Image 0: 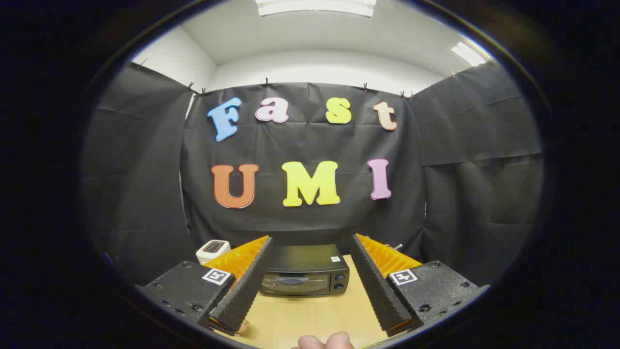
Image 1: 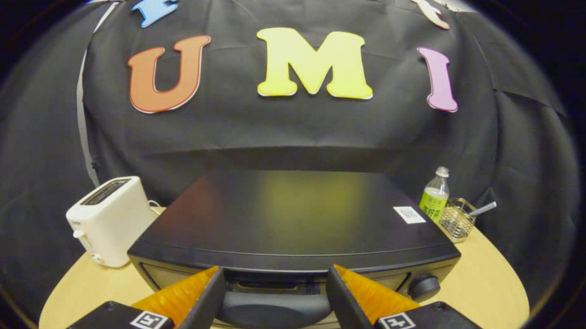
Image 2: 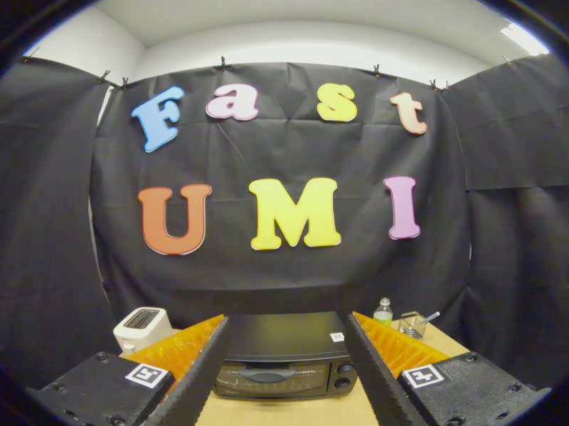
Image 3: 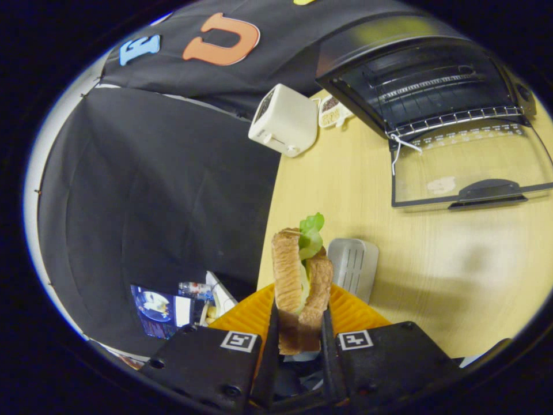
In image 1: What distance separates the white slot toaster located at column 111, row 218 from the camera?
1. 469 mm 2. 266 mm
2

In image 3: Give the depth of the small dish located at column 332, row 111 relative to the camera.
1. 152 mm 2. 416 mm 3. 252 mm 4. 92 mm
2

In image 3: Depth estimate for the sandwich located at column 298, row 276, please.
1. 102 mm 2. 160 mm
1

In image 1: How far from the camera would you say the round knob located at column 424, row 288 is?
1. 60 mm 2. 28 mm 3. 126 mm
3

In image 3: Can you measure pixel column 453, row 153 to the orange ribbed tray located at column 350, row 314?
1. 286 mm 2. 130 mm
1

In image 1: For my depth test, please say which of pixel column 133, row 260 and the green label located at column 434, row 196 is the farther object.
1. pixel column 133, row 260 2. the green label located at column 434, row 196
2

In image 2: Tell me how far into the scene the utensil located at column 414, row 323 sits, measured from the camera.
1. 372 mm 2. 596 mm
2

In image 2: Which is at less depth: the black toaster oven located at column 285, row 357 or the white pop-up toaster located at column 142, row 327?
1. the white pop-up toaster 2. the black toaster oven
2

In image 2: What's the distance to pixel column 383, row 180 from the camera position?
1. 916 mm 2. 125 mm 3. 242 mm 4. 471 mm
1

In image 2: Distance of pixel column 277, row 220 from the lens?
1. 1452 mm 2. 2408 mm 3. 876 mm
3

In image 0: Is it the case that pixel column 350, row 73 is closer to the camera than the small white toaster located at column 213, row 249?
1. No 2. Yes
1

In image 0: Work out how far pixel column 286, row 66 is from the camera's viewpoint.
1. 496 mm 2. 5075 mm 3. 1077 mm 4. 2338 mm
3

